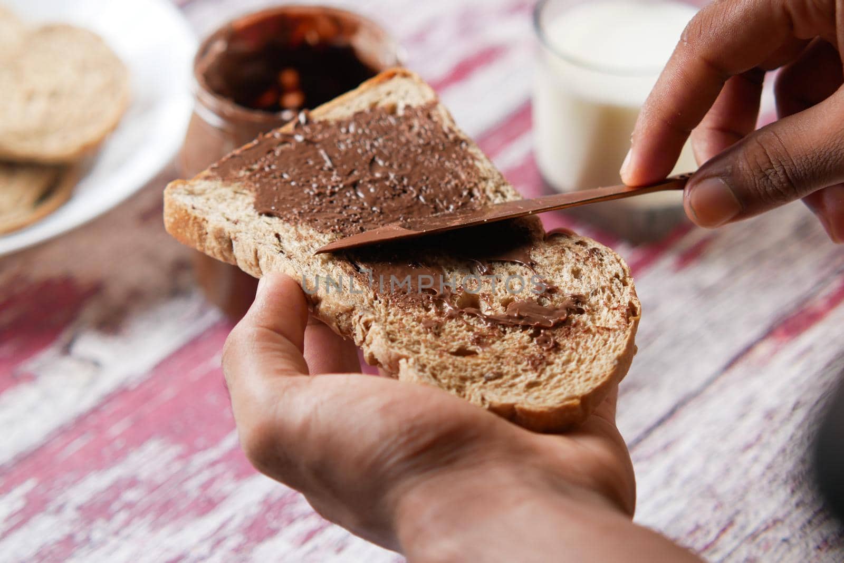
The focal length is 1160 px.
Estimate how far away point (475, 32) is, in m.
0.504
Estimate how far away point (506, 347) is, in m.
0.278
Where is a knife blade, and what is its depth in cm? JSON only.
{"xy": [496, 214], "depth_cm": 28.5}
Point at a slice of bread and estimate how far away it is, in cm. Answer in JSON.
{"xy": [434, 322], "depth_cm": 28.0}
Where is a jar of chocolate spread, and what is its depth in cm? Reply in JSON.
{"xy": [272, 94], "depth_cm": 37.7}
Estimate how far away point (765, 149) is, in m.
0.278
